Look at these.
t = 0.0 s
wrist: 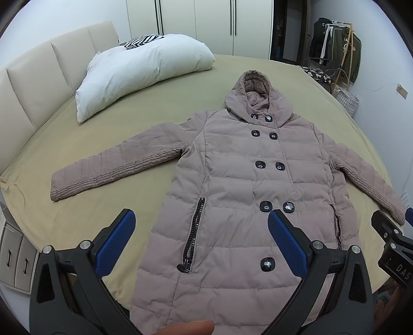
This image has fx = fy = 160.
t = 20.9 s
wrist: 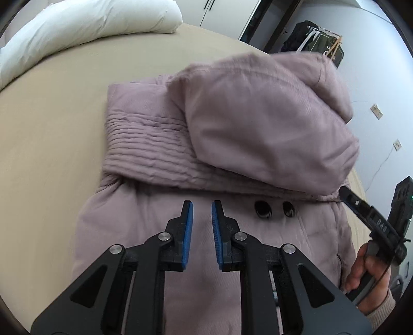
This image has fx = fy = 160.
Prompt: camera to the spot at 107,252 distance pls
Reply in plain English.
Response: From the viewpoint of this photo, the spot at 107,252 is 61 mm away.

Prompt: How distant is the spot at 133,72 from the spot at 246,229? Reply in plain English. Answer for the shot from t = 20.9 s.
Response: A straight line from the spot at 246,229 to the spot at 133,72 would be 355 mm long.

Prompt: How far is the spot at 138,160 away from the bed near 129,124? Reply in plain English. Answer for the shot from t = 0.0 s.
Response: The real-world distance between the spot at 138,160 and the bed near 129,124 is approximately 238 mm.

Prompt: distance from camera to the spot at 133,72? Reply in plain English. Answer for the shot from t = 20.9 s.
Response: Relative to the camera, the spot at 133,72 sits at a depth of 279 mm.

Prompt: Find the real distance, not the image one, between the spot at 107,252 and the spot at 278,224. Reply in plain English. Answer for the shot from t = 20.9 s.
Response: The Euclidean distance from the spot at 107,252 to the spot at 278,224 measures 162 mm.

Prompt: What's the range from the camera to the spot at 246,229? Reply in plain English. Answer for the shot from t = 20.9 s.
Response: From where the picture was taken, the spot at 246,229 is about 145 mm away.

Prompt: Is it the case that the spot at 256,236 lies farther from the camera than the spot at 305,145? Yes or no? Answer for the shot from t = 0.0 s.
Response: no

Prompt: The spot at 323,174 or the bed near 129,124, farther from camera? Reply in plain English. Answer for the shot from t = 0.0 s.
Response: Depth comparison of the spot at 323,174 and the bed near 129,124: the farther is the bed near 129,124.

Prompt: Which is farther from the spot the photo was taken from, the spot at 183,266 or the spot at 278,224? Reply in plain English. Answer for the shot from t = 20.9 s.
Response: Comparing the spot at 278,224 and the spot at 183,266, the more distant object is the spot at 278,224.

